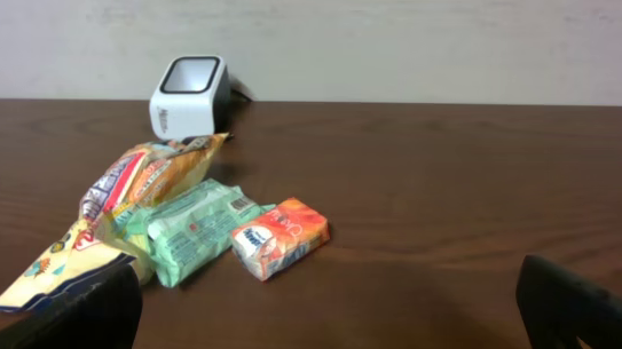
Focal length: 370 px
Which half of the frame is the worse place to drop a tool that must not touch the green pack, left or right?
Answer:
left
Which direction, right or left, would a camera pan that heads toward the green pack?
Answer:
left
